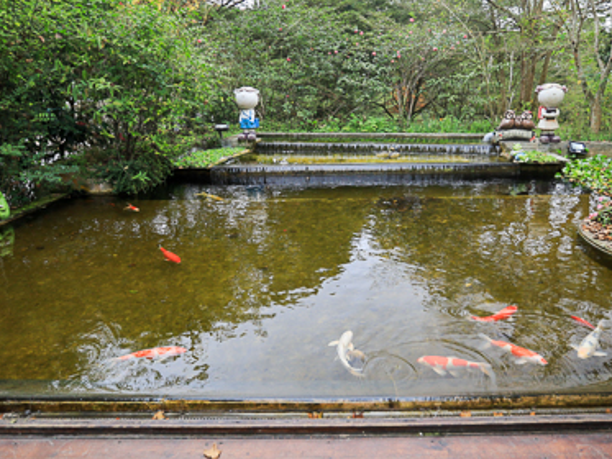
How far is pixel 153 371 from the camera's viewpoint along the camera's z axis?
274 centimetres

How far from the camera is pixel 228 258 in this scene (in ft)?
14.8

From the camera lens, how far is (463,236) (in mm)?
4813

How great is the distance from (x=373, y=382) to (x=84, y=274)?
2969 mm

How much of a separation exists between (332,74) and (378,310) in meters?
11.5

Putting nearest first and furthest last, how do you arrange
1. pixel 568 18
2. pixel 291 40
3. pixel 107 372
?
pixel 107 372 < pixel 568 18 < pixel 291 40

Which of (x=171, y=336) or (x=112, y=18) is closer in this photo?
(x=171, y=336)

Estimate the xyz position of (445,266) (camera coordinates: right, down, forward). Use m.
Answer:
(1.28, 0.33, 4.04)

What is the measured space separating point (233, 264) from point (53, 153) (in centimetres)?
394

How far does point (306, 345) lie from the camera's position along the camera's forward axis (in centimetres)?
289

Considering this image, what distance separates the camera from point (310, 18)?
12.9 m

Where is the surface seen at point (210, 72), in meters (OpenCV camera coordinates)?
(-1.55, -2.64, 7.74)

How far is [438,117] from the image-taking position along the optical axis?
1514cm

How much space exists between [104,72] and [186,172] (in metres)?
1.99

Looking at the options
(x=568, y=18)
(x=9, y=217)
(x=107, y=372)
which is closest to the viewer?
(x=107, y=372)

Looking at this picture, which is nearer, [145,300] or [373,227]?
[145,300]

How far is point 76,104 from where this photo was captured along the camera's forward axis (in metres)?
7.14

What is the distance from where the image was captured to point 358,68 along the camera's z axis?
42.6 feet

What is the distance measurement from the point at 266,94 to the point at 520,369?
12.0 m

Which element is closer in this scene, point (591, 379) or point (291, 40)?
point (591, 379)

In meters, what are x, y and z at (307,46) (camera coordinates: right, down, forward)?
(0.09, -5.38, 13.15)

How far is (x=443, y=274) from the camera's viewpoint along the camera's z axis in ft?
12.7

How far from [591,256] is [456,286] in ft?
5.12
